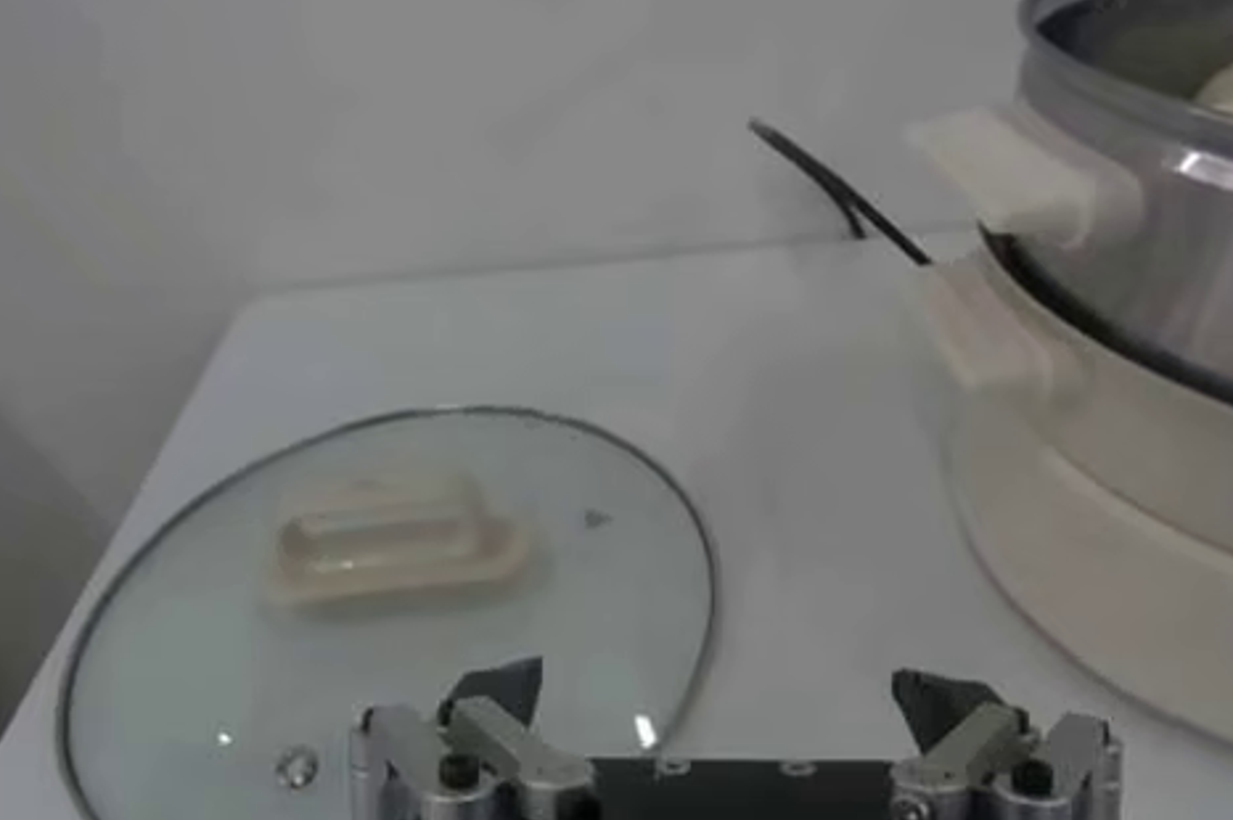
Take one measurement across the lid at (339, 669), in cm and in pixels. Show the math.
True span ~ 28.6 cm
Opposite edges: (84, 814), (671, 481)
Apparent span = sqrt((671 - 84)**2 + (814 - 481)**2) = 675 px
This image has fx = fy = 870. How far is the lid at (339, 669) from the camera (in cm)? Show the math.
Distance = focal length * true span / apparent span = 870 * 28.6 / 675 = 36.9 cm
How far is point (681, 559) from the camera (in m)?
0.418
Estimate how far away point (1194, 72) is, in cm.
37.7
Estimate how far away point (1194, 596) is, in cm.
31.0
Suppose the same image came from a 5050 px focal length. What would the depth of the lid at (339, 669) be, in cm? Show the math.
Distance = focal length * true span / apparent span = 5050 * 28.6 / 675 = 214.0 cm
